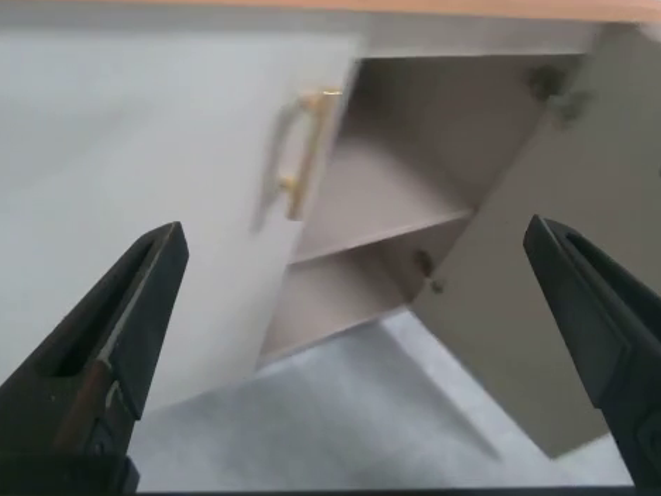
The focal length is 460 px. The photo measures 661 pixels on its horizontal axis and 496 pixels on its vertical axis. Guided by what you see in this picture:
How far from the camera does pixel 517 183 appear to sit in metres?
0.718

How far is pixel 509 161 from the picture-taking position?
2.361 ft

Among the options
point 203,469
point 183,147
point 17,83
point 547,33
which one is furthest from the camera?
point 203,469

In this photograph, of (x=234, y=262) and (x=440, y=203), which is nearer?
(x=234, y=262)

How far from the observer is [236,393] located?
84.0 centimetres

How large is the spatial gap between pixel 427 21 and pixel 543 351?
59.9 centimetres

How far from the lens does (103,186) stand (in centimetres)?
34.6

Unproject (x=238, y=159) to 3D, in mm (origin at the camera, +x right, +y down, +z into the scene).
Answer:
(-79, -77, 399)

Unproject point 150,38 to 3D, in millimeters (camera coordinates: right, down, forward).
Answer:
(-111, -129, 280)

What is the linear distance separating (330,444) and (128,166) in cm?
66.5

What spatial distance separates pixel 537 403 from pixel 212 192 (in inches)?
28.02

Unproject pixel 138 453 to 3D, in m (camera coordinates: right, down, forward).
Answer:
(-0.313, 0.336, 0.733)

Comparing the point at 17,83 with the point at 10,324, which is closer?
the point at 17,83

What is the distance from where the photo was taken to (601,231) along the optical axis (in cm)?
63.9

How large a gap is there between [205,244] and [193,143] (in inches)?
5.25

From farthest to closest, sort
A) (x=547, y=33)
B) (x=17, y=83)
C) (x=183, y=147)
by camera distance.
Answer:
(x=547, y=33), (x=183, y=147), (x=17, y=83)

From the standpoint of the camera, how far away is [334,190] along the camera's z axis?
0.686 meters

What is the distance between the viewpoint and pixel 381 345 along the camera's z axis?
39.31 inches

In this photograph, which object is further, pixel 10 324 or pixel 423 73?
pixel 423 73

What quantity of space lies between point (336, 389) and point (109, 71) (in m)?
0.751

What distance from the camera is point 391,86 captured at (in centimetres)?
87.7

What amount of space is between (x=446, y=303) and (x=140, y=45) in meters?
0.767

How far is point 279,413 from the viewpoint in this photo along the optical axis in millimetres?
842
